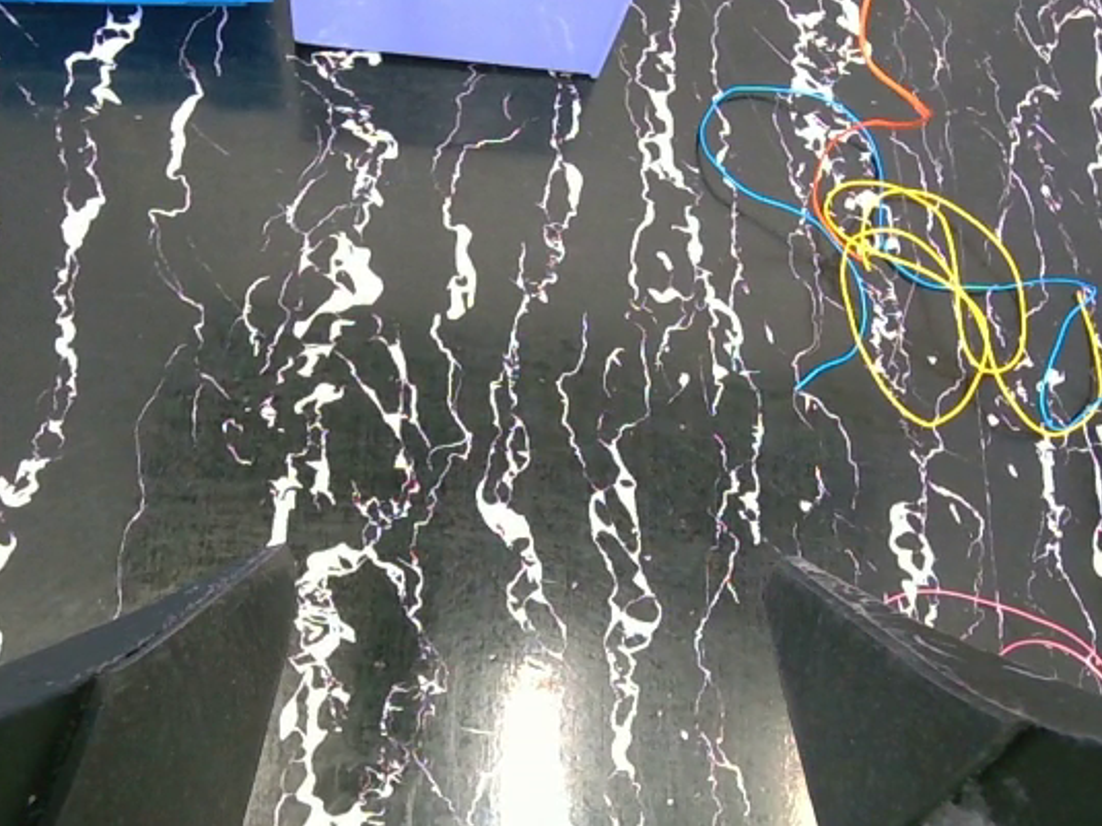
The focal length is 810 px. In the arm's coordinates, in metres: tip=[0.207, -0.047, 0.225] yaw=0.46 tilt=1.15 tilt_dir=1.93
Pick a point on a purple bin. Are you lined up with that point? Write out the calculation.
Purple bin: pixel (530, 19)
Where the gripper would land, going straight down: (429, 642)
Error right in the image: about 0.030 m
Error up in the image: about 0.309 m
Image right, in the arm's axes = (cos(yaw), sin(yaw)) = (cos(0.46), sin(0.46)) = (0.896, 0.444)
Image up, in the arm's axes = (-sin(yaw), cos(yaw)) = (-0.444, 0.896)
Move = error right * image right + error up * image up = 0.030 * (0.896, 0.444) + 0.309 * (-0.444, 0.896) = (-0.110, 0.290) m
New position = tip + move = (0.207, -0.047) + (-0.110, 0.290) = (0.097, 0.243) m
Length of the move = sqrt((-0.110)^2 + 0.290^2) = 0.310 m
Lined up (within 0.02 m)? 0.310 >= 0.02, so no
